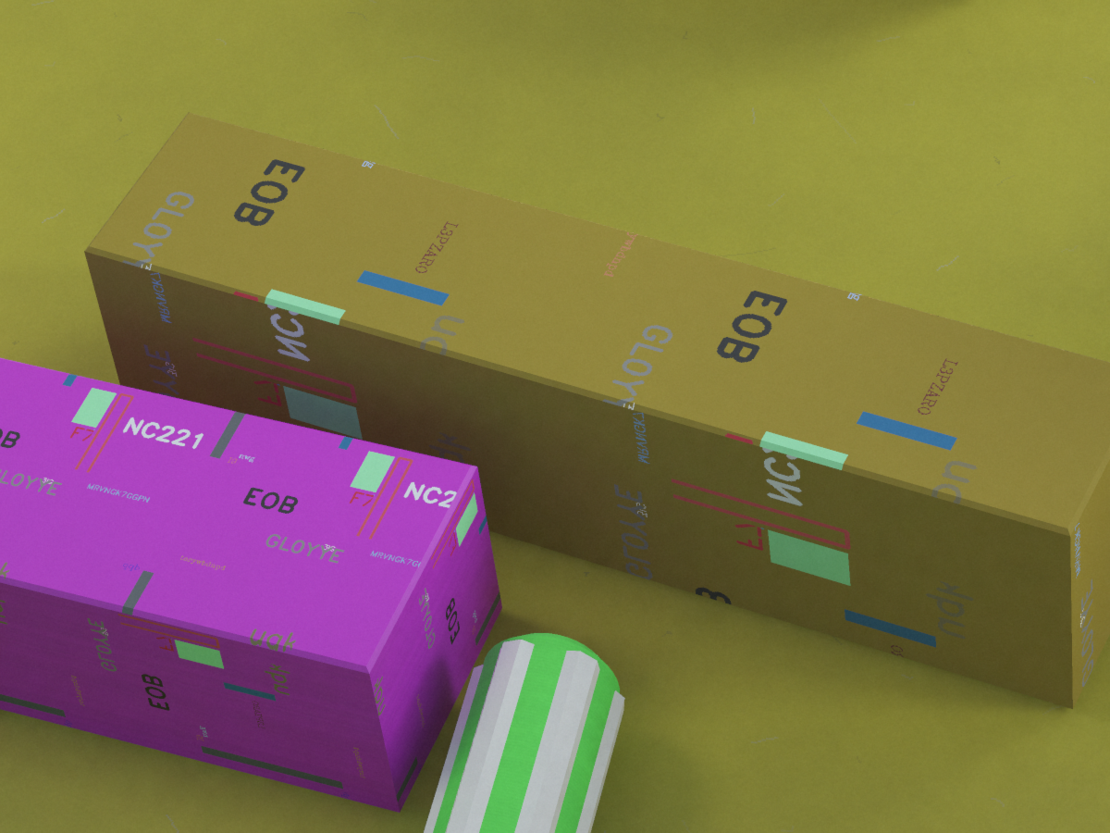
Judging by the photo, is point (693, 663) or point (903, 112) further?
point (903, 112)

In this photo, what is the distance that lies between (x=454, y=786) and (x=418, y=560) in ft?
0.128

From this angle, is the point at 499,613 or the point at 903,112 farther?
the point at 903,112

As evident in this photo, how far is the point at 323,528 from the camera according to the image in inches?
27.00

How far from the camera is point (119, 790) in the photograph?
70.3 centimetres

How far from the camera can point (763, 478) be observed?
68.5cm

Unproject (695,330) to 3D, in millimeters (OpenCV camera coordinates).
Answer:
(24, -15, 698)

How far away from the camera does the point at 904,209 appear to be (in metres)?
0.779

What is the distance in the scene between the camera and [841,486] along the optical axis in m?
0.677

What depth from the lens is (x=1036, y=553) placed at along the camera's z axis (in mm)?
666

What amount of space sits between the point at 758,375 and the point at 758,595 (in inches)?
1.73

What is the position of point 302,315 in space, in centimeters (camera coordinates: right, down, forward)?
(-4.5, -1.8, 71.2)

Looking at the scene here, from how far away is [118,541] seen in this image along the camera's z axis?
2.260 ft

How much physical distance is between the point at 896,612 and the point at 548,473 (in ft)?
0.219

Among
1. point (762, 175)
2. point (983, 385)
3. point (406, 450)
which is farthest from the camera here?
point (762, 175)

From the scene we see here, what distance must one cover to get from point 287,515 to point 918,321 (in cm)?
11.3

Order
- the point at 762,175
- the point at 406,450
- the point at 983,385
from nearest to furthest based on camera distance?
1. the point at 983,385
2. the point at 406,450
3. the point at 762,175

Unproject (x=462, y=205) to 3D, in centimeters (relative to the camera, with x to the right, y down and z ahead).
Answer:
(-1.7, -3.8, 72.4)

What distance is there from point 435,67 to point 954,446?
189mm

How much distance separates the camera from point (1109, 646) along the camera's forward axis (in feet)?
2.303

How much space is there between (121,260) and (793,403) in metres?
0.128

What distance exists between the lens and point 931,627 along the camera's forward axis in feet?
2.277

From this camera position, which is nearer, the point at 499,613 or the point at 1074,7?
the point at 499,613
